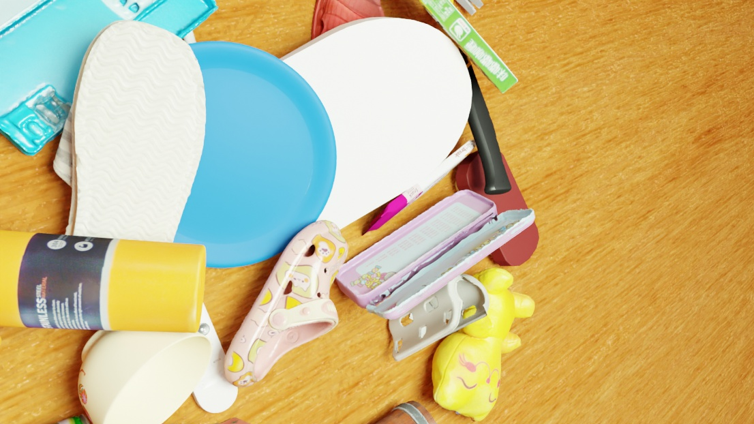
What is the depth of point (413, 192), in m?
0.79
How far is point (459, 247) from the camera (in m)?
0.70
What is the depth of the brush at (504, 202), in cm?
88.7
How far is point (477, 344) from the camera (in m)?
0.79
